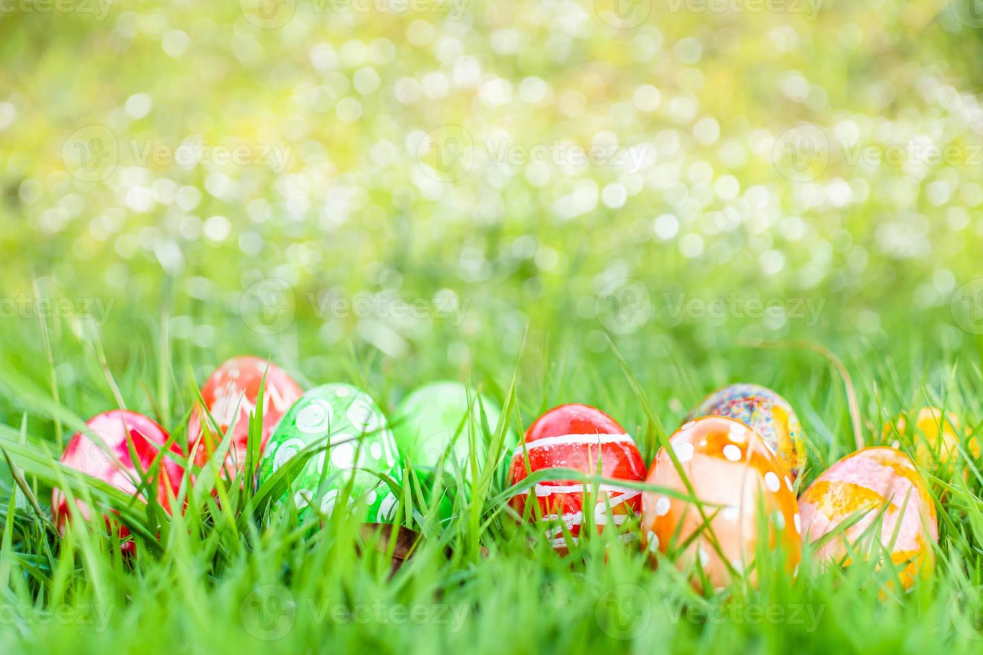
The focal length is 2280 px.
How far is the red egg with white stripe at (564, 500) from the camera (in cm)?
71.4
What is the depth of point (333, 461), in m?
0.72
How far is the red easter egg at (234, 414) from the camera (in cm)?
76.7
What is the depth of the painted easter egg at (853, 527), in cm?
70.1
